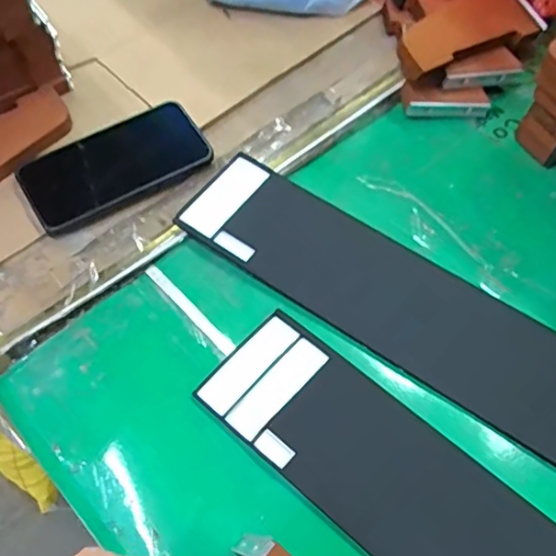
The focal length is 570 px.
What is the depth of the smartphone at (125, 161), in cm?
49.9
